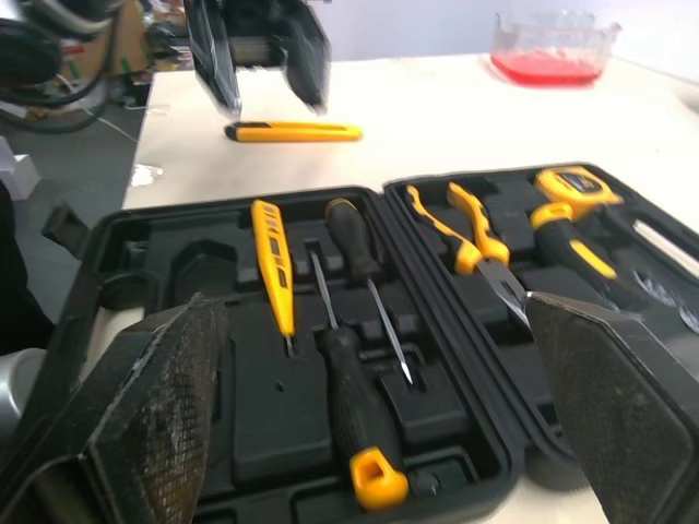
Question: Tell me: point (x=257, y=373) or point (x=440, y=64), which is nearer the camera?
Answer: point (x=257, y=373)

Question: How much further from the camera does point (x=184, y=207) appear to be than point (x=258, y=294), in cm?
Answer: 4.5cm

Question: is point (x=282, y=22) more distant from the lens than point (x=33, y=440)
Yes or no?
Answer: yes

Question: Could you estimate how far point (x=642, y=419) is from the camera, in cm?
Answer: 6.1cm

